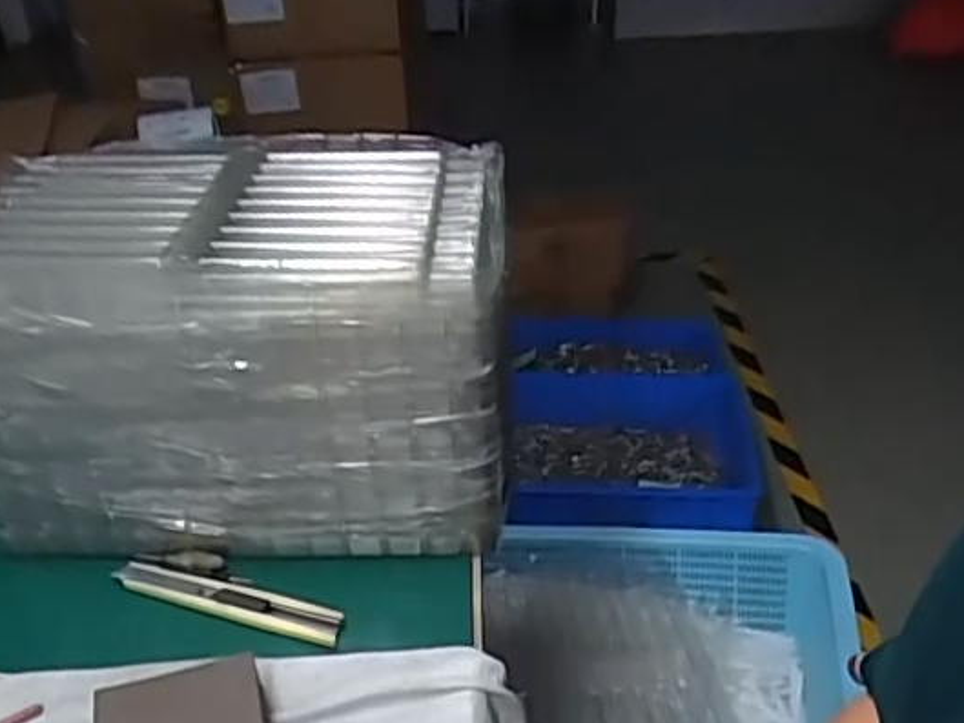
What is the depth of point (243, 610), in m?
0.51
